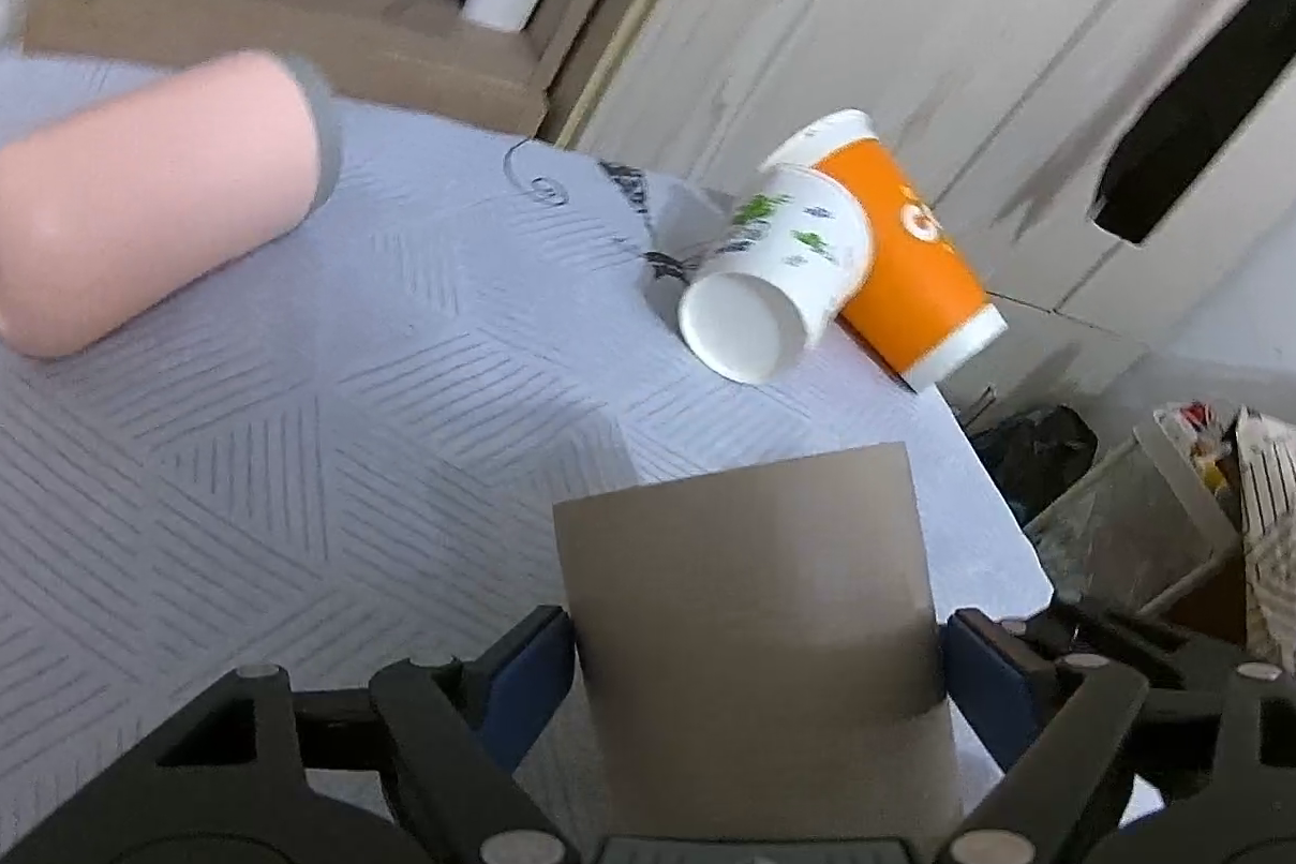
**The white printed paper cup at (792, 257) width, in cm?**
5.2 cm

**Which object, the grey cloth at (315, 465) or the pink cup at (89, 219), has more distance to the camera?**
the grey cloth

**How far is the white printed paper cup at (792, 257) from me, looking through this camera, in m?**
0.298 m

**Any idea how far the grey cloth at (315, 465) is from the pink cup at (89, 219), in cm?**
9.1 cm

